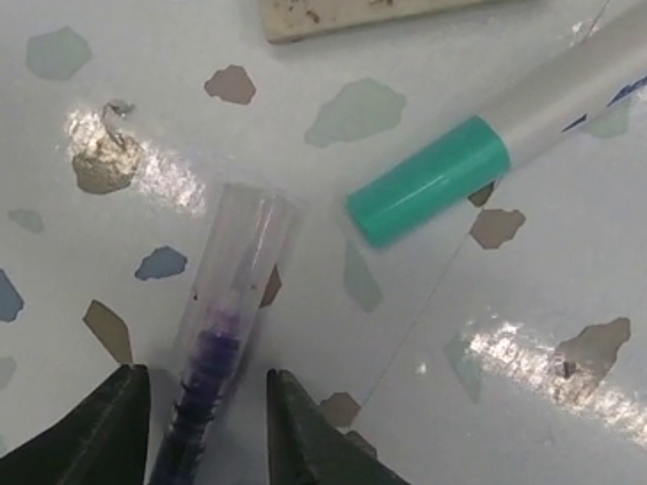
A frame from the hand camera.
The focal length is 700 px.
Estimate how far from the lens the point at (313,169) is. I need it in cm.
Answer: Approx. 14.3 cm.
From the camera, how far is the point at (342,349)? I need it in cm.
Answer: Approx. 14.9 cm.
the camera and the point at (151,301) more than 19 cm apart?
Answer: No.
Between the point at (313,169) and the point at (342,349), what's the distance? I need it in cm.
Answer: Approx. 3.9 cm.
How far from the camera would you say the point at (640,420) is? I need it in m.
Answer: Approx. 0.150 m.
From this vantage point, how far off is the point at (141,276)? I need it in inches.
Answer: Approx. 5.8 in.
